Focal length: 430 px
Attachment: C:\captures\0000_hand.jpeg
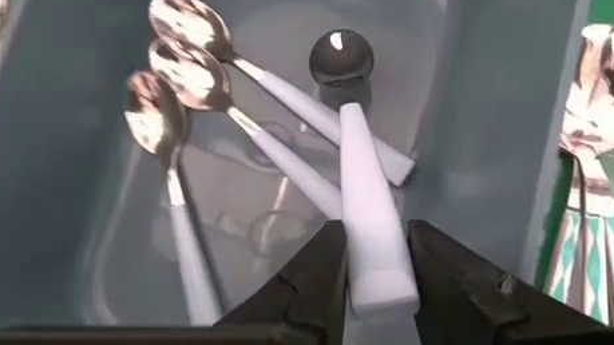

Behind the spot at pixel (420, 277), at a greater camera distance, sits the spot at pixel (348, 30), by 0.114 meters.
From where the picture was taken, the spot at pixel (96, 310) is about 0.222 meters away.
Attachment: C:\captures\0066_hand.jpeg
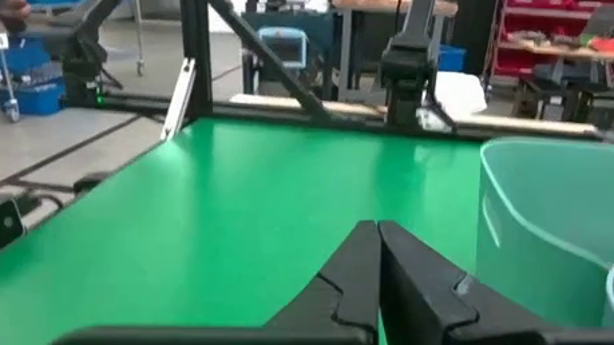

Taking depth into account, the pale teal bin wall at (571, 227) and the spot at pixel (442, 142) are 0.331 meters apart.
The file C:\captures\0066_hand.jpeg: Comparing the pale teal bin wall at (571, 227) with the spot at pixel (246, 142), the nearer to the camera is the pale teal bin wall at (571, 227).
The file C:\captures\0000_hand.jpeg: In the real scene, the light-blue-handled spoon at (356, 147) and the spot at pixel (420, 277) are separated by 0.052 meters, point to point.
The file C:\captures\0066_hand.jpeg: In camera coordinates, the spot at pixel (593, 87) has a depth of 2.622 meters.
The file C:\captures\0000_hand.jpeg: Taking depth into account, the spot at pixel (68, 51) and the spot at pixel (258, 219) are 0.109 meters apart.
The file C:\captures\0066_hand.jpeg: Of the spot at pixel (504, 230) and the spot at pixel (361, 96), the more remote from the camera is the spot at pixel (361, 96).
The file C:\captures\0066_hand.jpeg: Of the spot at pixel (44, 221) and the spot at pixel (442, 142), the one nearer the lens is the spot at pixel (44, 221).
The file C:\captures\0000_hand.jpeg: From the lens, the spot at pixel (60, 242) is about 0.209 meters away.
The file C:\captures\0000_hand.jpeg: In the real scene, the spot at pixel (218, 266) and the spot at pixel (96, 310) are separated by 0.068 meters, point to point.
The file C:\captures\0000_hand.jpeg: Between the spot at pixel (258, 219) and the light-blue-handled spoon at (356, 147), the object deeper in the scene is the spot at pixel (258, 219).
